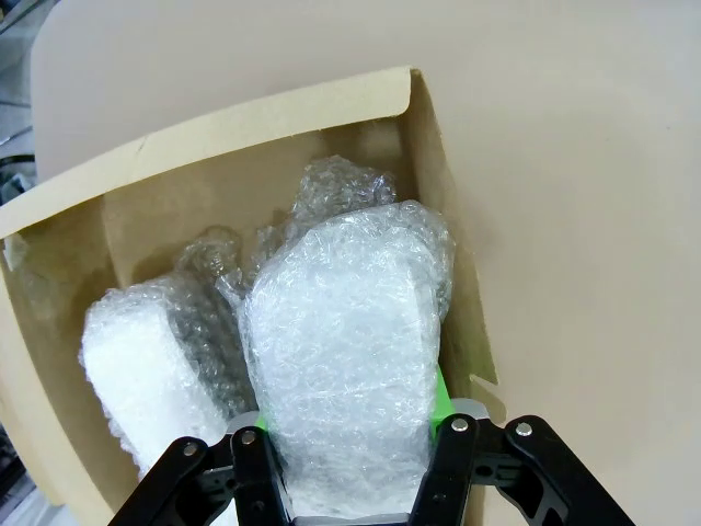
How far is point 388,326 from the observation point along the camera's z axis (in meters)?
0.101

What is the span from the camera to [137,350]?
13.8cm

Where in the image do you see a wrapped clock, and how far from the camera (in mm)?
(344, 350), 102 mm

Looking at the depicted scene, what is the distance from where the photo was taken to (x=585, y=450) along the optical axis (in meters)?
0.228

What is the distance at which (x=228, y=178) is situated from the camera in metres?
0.195

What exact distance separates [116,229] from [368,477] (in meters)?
0.191

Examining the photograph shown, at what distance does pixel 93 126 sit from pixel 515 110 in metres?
0.240

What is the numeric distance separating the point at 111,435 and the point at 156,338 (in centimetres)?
9.3

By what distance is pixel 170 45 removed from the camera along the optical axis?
0.595 feet

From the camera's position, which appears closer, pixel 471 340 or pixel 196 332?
pixel 471 340

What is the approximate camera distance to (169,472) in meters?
0.088

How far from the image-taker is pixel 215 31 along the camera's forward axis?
7.04 inches

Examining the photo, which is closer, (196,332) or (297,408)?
(297,408)

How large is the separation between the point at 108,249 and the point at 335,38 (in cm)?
17.4

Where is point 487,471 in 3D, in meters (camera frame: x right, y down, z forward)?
(0.039, 0.059, 0.101)

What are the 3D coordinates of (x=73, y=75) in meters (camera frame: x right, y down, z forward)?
(-0.178, -0.124, 0.186)

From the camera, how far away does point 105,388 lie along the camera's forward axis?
0.139 meters

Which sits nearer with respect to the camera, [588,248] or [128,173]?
[128,173]
